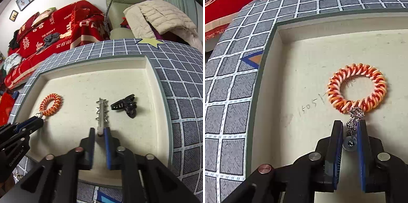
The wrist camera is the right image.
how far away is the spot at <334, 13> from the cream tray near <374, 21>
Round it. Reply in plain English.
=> I get 2 inches.
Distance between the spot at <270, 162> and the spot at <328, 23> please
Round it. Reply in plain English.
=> I'd say 7 inches.
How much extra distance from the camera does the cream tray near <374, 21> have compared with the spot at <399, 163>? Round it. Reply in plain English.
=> 4 inches, approximately.
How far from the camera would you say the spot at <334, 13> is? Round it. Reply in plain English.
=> Looks like 7 inches.
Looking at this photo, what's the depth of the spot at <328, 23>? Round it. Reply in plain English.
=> The camera is 7 inches from the spot at <328, 23>.
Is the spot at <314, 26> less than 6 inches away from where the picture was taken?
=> no
